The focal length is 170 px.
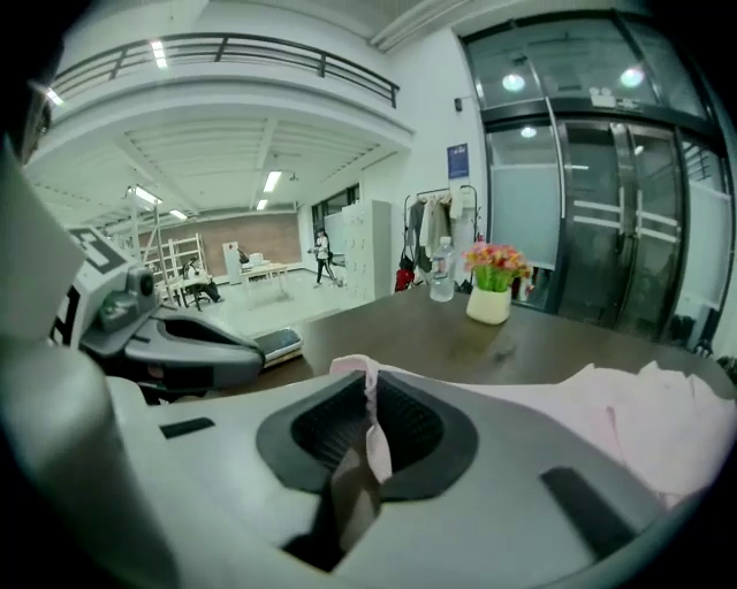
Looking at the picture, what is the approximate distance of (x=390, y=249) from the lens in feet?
10.267

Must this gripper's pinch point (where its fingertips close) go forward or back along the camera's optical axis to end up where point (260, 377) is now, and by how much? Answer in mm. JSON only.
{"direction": "forward", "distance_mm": 137}

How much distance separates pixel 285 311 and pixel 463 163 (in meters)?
3.885

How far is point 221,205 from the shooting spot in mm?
4309

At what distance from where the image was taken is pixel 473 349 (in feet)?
0.974

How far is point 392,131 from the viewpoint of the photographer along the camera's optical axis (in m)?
1.958

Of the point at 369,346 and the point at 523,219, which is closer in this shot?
the point at 369,346

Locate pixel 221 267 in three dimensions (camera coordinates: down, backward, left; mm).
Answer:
(-744, -5110, 5365)

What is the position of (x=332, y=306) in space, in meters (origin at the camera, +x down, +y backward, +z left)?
(0.372, -3.429, 0.774)

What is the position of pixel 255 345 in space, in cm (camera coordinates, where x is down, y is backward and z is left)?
(5.1, -13.2, 10.1)

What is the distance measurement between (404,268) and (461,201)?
47.95 inches

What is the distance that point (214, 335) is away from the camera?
0.387 ft

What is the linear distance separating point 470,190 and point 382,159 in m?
1.851

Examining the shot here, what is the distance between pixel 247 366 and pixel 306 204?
22.446 ft

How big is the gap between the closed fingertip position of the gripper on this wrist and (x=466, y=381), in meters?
0.215

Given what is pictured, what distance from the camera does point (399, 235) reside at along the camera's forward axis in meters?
2.916

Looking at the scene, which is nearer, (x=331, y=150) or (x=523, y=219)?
(x=523, y=219)

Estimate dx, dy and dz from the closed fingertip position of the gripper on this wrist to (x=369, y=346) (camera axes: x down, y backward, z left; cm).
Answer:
(6.3, -22.5, -0.4)

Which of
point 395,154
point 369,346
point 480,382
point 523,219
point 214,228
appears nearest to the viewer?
point 480,382

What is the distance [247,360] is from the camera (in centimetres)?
11.3

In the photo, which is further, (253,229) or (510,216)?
(253,229)

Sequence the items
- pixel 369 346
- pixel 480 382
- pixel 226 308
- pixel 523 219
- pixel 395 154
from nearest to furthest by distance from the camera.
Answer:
pixel 480 382
pixel 369 346
pixel 523 219
pixel 395 154
pixel 226 308

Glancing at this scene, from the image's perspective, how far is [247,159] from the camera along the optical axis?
233.6 centimetres

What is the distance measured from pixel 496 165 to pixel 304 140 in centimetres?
288.2

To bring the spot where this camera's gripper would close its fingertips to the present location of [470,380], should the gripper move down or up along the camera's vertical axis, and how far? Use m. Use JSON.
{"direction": "down", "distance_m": 0.089}

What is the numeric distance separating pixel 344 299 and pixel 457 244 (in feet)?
8.205

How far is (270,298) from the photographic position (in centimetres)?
403.0
